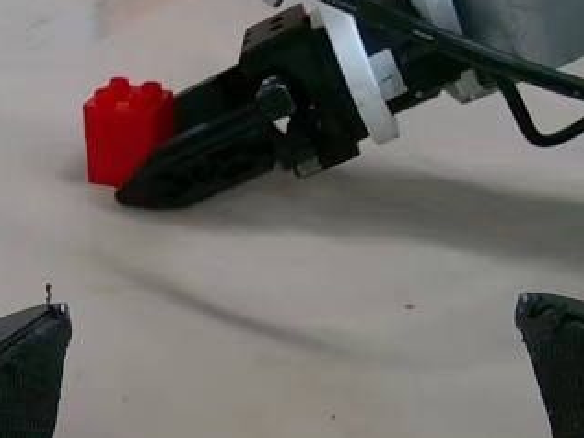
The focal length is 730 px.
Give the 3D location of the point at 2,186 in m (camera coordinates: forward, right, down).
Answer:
(0.319, -0.130, -0.015)

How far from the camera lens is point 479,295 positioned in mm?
280

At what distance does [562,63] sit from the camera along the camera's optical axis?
28.2cm

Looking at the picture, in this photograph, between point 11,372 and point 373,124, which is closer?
point 11,372

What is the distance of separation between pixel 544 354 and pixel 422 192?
0.26 meters

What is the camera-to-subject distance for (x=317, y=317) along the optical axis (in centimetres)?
26.0

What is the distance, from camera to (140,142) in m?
0.30

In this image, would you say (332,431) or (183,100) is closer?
(332,431)

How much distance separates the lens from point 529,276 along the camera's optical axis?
11.64 inches

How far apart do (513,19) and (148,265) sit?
162mm

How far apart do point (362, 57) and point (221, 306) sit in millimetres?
105

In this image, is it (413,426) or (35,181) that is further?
(35,181)

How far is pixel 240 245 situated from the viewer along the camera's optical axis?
0.980ft

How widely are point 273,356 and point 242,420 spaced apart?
0.03m

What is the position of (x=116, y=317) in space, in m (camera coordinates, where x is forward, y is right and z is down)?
(0.251, -0.062, 0.035)

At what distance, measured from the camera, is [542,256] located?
1.017ft

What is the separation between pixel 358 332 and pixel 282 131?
0.09 meters

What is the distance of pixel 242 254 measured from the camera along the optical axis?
0.29 metres

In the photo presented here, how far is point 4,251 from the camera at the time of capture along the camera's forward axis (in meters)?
0.27

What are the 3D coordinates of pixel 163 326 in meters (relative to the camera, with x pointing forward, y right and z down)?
(0.249, -0.045, 0.038)

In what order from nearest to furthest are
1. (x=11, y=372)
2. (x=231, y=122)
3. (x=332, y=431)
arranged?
1. (x=11, y=372)
2. (x=332, y=431)
3. (x=231, y=122)

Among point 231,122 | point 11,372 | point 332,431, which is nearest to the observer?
point 11,372

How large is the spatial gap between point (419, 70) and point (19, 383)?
231 mm
